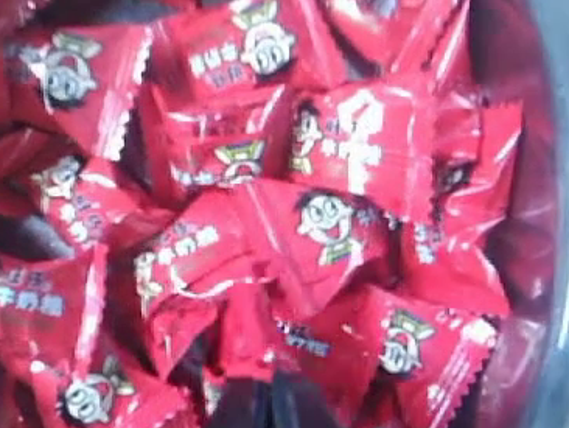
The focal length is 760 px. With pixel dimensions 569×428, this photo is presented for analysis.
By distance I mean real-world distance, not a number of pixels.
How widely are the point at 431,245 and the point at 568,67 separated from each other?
45 mm

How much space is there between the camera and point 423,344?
163 mm

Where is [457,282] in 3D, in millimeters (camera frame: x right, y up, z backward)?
(37, -15, -163)

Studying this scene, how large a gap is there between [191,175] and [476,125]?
0.061 meters

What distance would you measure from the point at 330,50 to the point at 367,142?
0.021 metres

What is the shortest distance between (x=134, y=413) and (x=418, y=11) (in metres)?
0.106

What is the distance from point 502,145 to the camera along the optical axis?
0.509ft

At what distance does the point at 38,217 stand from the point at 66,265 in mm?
22

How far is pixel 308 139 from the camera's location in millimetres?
168

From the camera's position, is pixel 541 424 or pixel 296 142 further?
pixel 296 142

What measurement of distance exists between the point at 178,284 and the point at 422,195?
57 mm

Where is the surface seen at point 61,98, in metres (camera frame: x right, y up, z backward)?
(-0.049, 0.025, -0.167)

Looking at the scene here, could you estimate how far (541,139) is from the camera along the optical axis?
0.492ft

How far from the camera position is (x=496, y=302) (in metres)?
0.160

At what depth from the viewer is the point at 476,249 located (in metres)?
0.158

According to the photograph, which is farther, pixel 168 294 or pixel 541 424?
pixel 168 294

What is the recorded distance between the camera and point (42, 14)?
0.554 ft

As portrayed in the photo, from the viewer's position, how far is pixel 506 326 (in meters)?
0.161

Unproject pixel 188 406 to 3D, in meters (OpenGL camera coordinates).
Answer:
(-0.022, -0.044, -0.175)

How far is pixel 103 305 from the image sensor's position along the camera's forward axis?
6.52 inches
